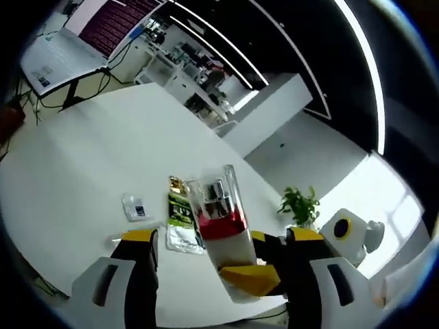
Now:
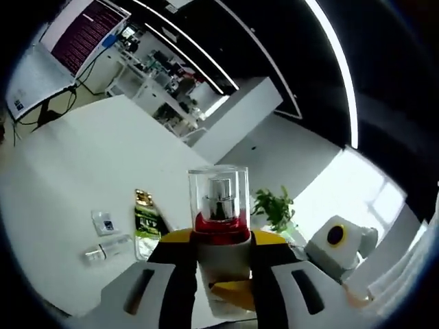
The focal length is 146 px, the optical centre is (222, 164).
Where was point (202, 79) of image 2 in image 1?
[230, 73]
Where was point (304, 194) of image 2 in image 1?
[329, 196]
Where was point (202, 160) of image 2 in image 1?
[233, 153]
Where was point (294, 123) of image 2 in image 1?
[323, 122]
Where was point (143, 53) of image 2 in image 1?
[170, 45]
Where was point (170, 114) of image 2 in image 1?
[199, 105]
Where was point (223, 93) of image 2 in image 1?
[252, 88]
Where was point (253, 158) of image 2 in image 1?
[281, 156]
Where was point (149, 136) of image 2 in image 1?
[182, 125]
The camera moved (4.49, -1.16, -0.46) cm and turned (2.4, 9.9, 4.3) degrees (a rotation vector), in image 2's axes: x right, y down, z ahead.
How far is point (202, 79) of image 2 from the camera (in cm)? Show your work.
In image 1: (230, 73)
Lens distortion: too large to triangulate
Estimated depth ≈ 535.6 cm
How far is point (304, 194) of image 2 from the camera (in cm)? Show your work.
In image 1: (329, 196)
Lens distortion: too large to triangulate
Estimated depth ≈ 234.9 cm
